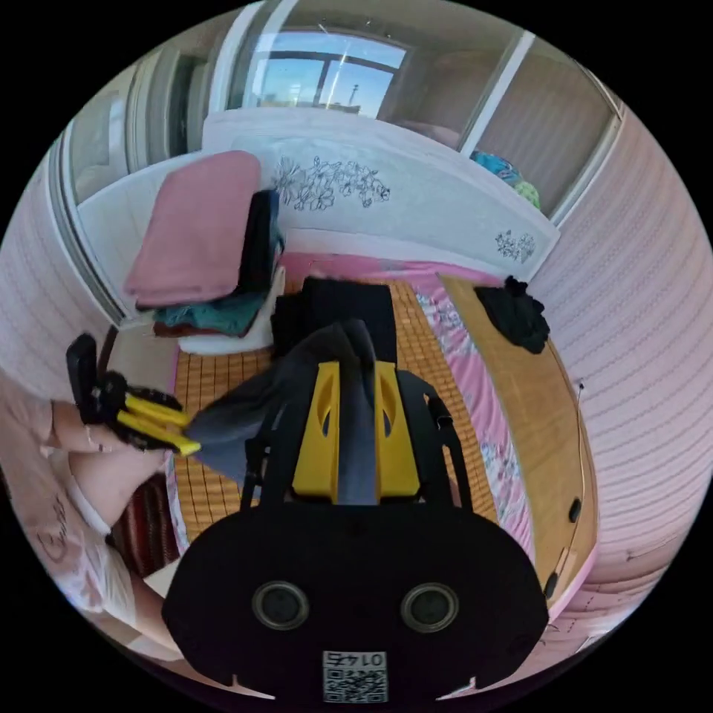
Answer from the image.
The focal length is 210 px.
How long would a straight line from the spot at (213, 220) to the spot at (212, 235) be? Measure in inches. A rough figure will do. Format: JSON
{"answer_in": 1}

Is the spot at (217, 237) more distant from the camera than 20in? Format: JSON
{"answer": false}

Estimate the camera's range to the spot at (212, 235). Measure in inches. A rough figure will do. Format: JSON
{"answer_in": 10}

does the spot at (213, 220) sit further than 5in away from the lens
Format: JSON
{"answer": true}

